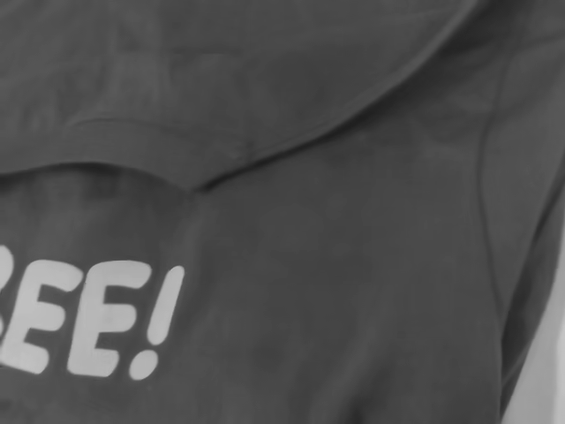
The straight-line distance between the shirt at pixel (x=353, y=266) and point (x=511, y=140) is 8.4 centimetres.
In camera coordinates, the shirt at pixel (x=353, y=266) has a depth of 22.3 centimetres.
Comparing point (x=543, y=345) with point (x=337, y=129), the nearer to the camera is point (x=543, y=345).
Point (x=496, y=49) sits 24.1 centimetres from the camera.
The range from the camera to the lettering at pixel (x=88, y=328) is 25.2 centimetres.
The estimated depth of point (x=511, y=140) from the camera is 22.5 centimetres.
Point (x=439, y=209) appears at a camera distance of 22.2 centimetres.
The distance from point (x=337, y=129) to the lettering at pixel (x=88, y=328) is 14.9 centimetres.
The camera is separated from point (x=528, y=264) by 20.6 centimetres.
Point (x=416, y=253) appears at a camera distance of 21.8 centimetres.
